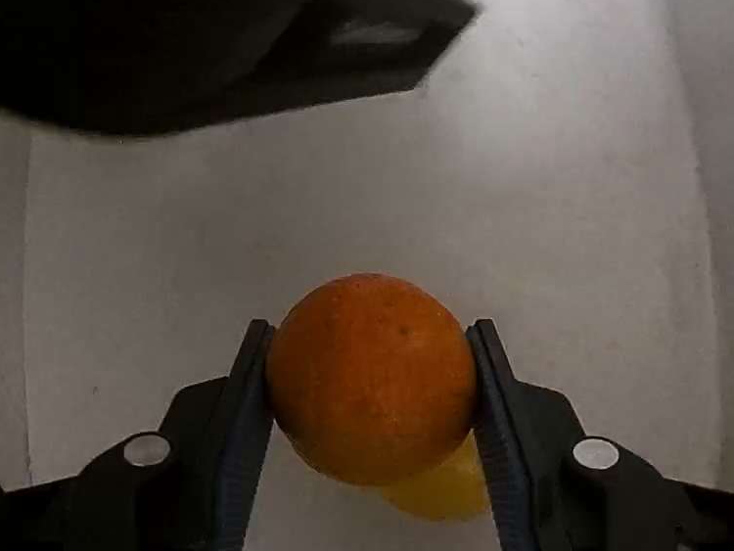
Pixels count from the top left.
What distance is the orange at (x=372, y=377) from the camera at? Give it in inches. Round it.
4 inches

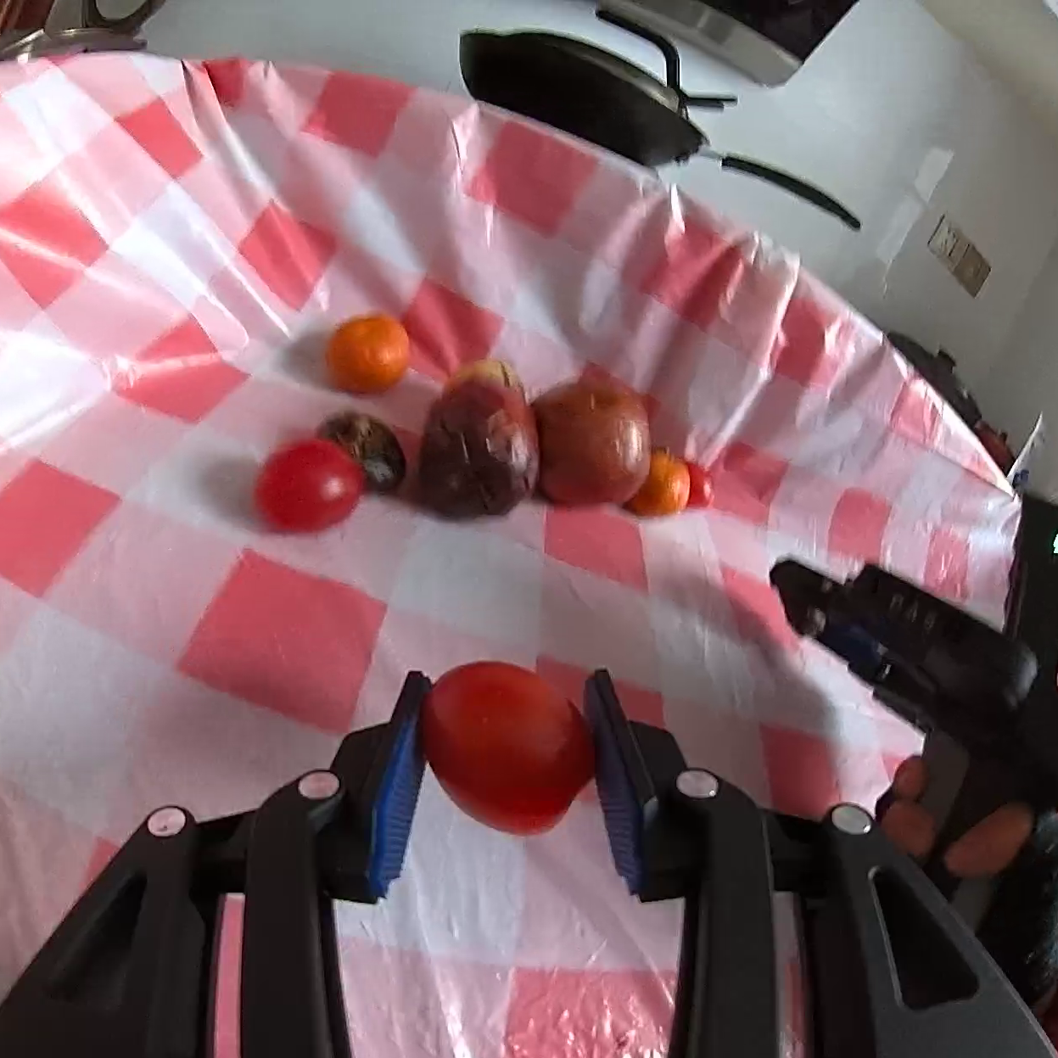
What distance is the dark red fruit at (x=482, y=450) from the camera at? Give it in inches. Round it.
8 inches

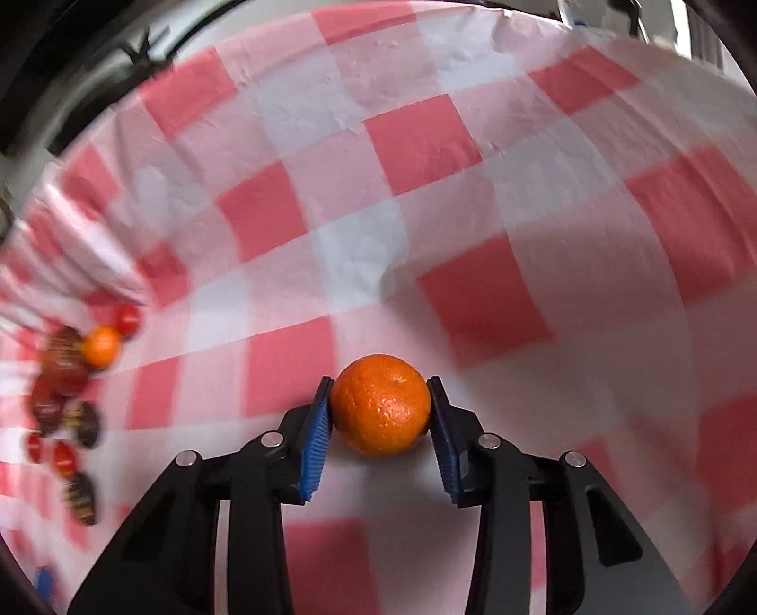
What distance is the small orange at (x=381, y=404) from the camera at? Give it in inches. Round it.
4 inches

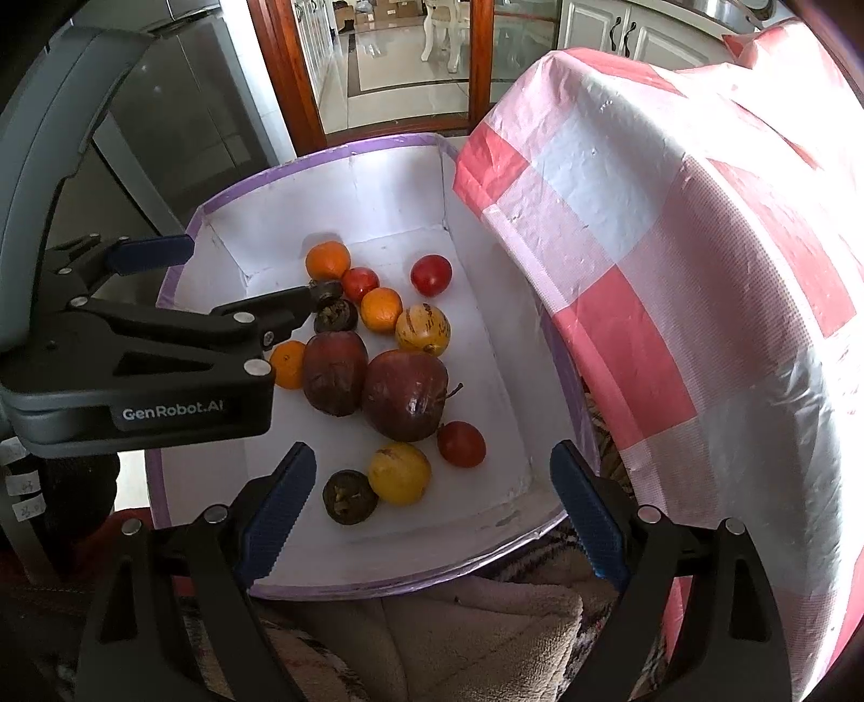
What distance is the plaid blanket at (x=486, y=621) from the camera at? Give it in inches. Round it.
6 inches

